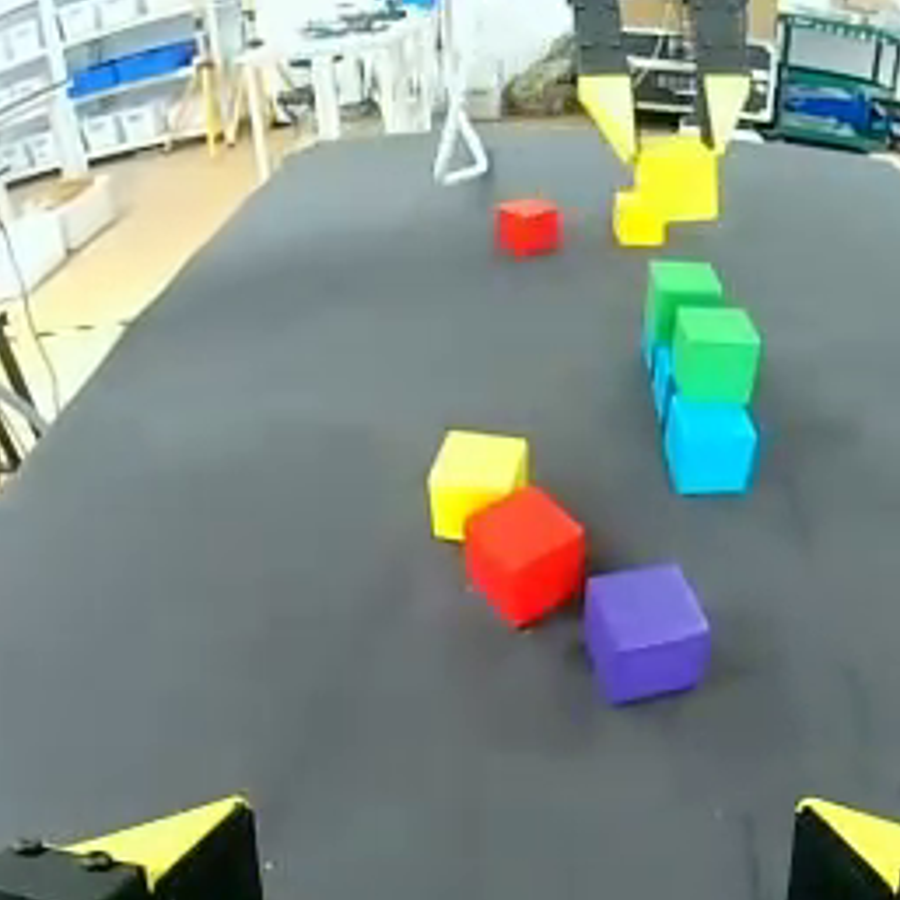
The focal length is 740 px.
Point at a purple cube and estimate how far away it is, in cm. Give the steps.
Location: (646, 628)
Edge pixels: (633, 568), (659, 698)
Span in the image = sqrt((659 - 633)^2 + (698 - 568)^2) = 133 px
Real span: about 4.2 cm
Depth = focal length * real span / span in the image = 740 * 4.2 / 133 = 23.4 cm
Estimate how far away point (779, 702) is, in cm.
23.2
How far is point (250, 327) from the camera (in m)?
0.405
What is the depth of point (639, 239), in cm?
48.3
